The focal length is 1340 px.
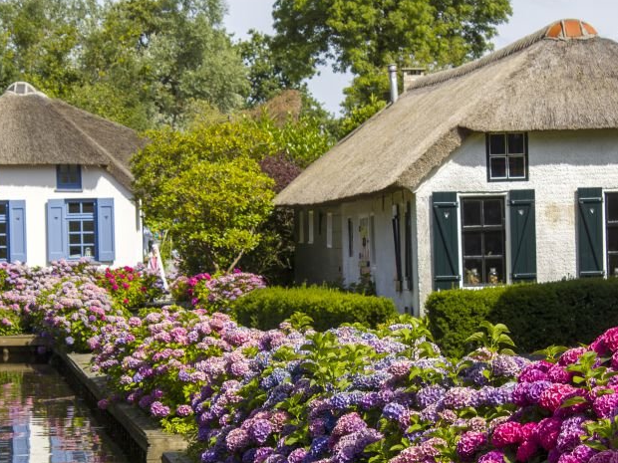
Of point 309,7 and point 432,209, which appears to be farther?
point 309,7

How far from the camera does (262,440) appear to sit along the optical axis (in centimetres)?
953

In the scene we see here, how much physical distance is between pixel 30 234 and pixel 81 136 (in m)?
3.45

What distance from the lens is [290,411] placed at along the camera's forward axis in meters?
9.57

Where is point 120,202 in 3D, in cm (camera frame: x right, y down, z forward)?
(-578, -89, 4074)

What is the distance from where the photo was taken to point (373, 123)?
3740 centimetres

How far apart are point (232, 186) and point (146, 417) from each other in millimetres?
17453

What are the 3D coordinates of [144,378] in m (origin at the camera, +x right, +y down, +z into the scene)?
(-1.99, 1.78, 16.04)

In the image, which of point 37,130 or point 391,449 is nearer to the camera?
point 391,449

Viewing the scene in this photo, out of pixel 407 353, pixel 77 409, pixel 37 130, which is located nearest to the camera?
pixel 407 353

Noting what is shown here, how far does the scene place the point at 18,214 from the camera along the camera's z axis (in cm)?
3985

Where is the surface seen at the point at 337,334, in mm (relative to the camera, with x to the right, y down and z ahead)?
(238, 862, 11224)

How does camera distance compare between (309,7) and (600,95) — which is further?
(309,7)

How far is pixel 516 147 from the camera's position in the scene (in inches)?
978

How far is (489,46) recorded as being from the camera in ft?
179

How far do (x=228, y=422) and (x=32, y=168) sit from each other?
30475 millimetres

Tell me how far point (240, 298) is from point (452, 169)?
5.95 m

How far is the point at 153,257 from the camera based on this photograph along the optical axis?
33.2 meters

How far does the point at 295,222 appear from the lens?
3976 centimetres

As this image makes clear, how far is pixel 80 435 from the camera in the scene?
1784 cm

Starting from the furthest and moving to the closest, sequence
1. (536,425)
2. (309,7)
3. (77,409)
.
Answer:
(309,7) → (77,409) → (536,425)

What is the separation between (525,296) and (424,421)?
1391 centimetres

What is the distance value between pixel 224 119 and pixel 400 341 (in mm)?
31406
